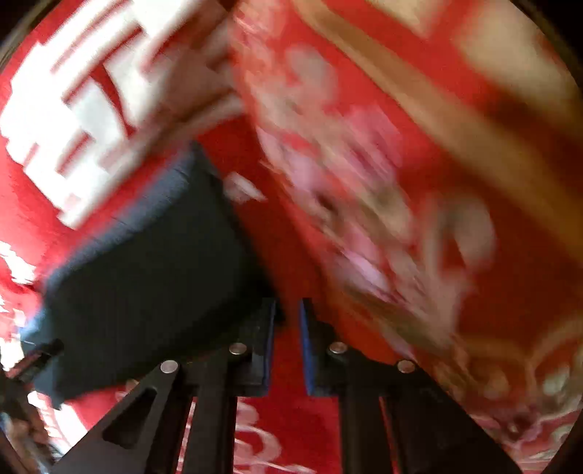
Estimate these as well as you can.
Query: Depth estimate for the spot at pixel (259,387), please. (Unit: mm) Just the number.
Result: 62
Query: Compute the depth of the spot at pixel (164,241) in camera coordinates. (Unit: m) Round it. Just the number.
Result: 0.18
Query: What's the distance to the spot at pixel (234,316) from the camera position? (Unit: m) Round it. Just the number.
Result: 0.16
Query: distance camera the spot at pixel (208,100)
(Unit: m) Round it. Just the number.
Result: 0.22
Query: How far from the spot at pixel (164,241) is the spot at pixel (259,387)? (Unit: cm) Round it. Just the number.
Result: 17
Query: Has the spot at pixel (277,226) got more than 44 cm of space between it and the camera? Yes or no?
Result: no
